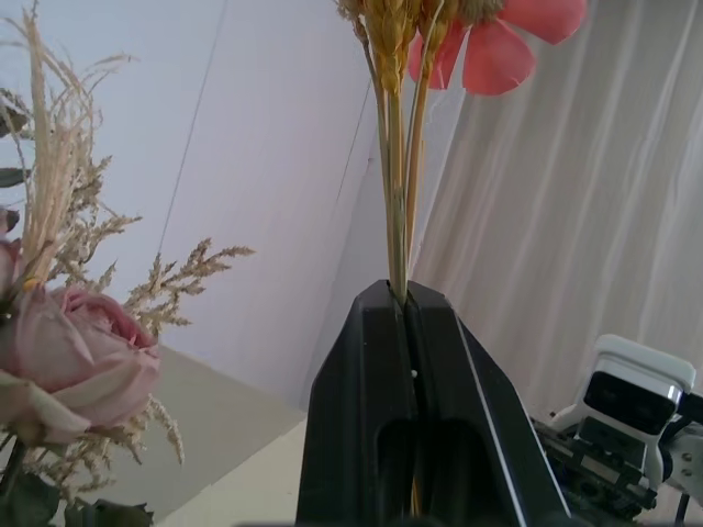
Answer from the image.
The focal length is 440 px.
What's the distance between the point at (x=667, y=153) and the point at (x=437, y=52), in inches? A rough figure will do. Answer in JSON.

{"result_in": 56}

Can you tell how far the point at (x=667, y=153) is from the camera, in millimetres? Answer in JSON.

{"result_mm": 1200}

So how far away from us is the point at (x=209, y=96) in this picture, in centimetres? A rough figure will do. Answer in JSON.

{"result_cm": 82}

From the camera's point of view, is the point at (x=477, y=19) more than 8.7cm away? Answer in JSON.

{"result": true}

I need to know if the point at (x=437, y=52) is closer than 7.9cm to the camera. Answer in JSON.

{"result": false}

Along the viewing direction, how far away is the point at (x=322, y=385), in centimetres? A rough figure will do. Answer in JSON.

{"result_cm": 7}

